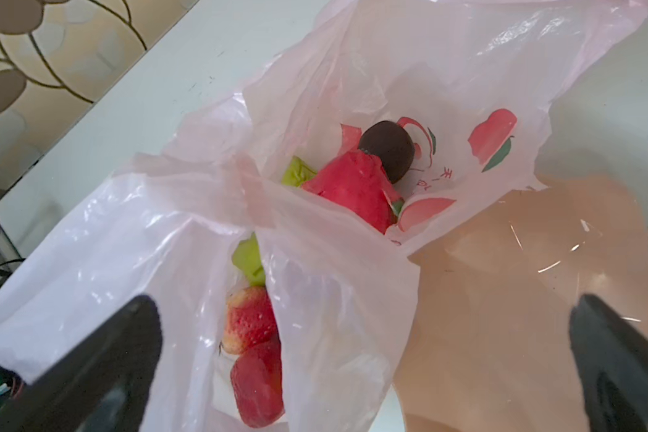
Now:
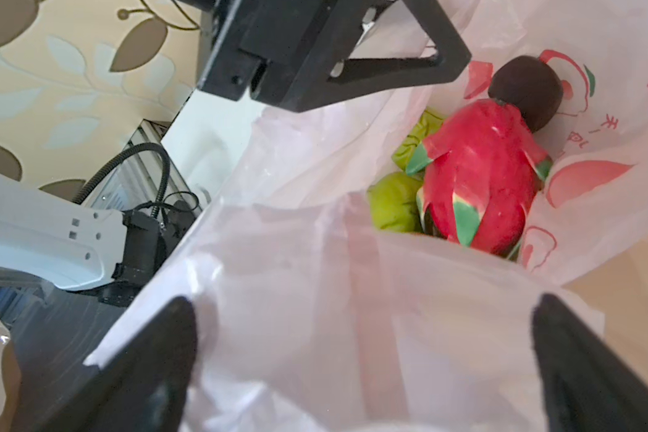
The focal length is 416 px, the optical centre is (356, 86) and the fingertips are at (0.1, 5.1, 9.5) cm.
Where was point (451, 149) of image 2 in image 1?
[325, 189]
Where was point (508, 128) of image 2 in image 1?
[372, 172]
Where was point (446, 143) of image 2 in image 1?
[321, 185]
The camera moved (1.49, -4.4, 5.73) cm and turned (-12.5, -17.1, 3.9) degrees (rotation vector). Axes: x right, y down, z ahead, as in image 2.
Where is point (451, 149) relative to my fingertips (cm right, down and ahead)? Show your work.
Match in image 1: (325, 189)
Lens distortion: small, but non-square pixels can throw off triangulation
Depth: about 31.4 cm
Right of the camera: about 7.2 cm
Down from the camera: about 4.5 cm
Offset = (right, down, depth) - fingertips = (7.2, 4.5, 31.4) - (0.1, 5.1, 9.5) = (7.1, -0.6, 21.9) cm
Would closing now pinch that exact spot? no
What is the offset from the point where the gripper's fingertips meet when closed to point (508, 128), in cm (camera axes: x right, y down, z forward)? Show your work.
Match in image 1: (372, 172)
Lens distortion: small, but non-square pixels can throw off triangulation
Depth: about 30.8 cm
Right of the camera: about 11.3 cm
Down from the camera: about 2.9 cm
Offset = (right, down, depth) - fingertips = (11.3, 2.9, 30.8) - (0.1, 5.1, 9.5) = (11.2, -2.2, 21.3) cm
Would closing now pinch that exact spot? no
